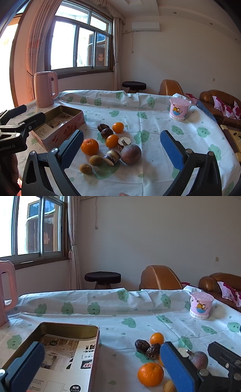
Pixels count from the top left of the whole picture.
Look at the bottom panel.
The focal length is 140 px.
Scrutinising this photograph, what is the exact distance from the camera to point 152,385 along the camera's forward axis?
0.195 meters

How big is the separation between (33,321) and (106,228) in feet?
8.056

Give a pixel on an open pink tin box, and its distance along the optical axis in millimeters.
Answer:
(69, 366), 234 millimeters

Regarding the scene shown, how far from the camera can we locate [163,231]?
237.5 centimetres

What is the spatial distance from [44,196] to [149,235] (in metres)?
1.896

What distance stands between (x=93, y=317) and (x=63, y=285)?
195.8 centimetres

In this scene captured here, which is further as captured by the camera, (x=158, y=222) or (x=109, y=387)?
(x=158, y=222)

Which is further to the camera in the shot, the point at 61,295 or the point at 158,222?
the point at 158,222

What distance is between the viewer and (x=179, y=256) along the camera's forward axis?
247.5 centimetres

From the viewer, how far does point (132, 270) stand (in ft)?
8.616

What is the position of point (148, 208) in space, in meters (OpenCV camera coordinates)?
(0.586, -1.607, 2.276)

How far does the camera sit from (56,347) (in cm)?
28.2

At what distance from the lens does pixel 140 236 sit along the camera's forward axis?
8.020ft

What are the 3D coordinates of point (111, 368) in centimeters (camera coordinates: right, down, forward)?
(-1.4, 14.5, 24.5)

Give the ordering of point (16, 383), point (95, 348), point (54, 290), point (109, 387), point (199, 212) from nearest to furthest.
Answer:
1. point (16, 383)
2. point (109, 387)
3. point (95, 348)
4. point (54, 290)
5. point (199, 212)

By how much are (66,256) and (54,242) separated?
1.094 ft

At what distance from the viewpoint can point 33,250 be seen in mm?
1543

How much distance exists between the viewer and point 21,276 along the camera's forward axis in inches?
47.36
